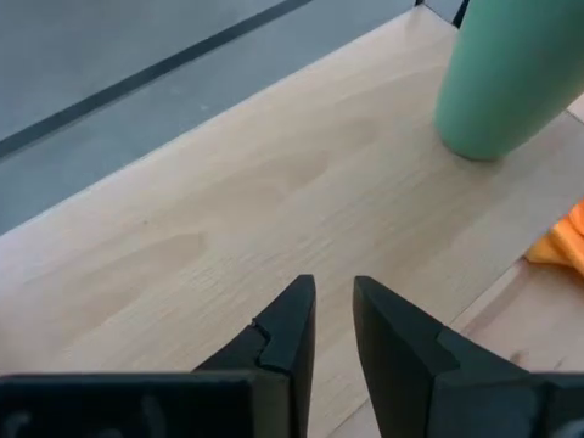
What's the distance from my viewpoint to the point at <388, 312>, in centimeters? In camera coordinates, the point at <388, 312> has a depth of 8.0 centimeters.
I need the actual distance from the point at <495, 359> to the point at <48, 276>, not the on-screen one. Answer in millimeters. From the point at <495, 359> to the point at <48, 276> it is 229 millimeters.
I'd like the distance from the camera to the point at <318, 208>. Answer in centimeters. The point at <318, 208> sits 24.0 centimeters from the camera.
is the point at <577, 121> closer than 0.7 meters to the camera Yes
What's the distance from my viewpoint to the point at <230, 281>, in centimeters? The depth of the point at <230, 281> is 21.8 centimeters.
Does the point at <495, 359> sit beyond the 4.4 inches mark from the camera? No
